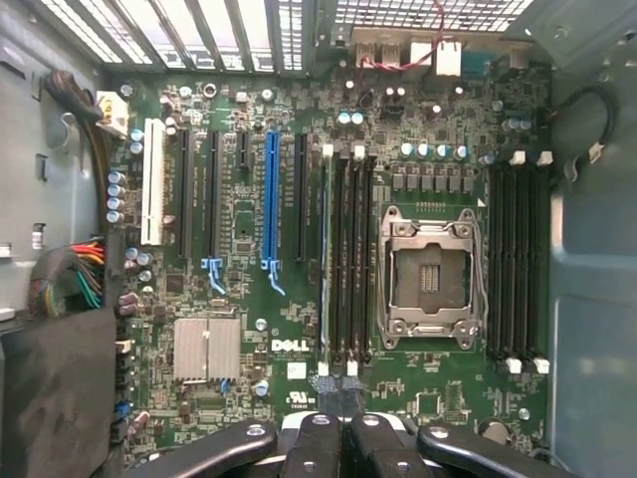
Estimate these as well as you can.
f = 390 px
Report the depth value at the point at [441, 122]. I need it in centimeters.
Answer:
about 29.1 centimeters
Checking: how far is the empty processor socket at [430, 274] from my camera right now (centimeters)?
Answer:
about 28.6 centimeters
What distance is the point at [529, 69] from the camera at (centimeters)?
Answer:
about 29.4 centimeters
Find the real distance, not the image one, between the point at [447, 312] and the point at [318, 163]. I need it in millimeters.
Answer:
about 143 millimeters
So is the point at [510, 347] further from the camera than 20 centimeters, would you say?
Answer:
yes
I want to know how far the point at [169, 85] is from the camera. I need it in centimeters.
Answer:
about 28.2 centimeters
